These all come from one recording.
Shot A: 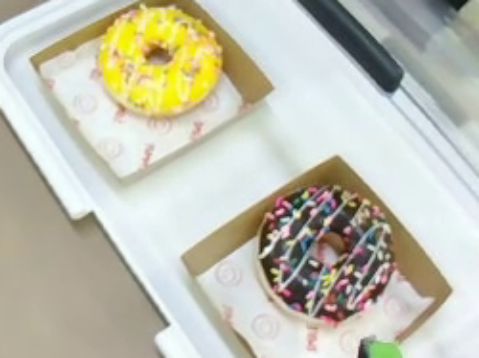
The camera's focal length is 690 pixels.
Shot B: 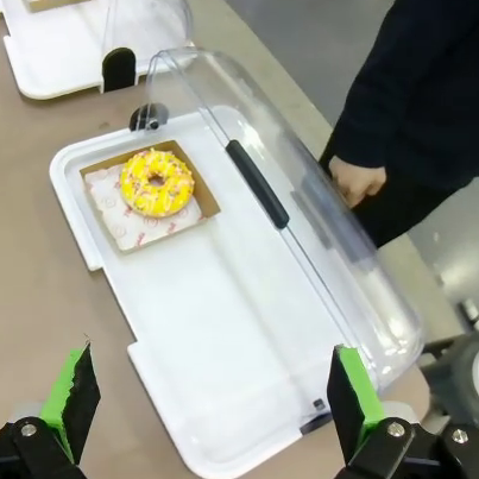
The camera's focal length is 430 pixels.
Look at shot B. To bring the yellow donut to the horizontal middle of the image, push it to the right.
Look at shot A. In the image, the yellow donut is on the left.
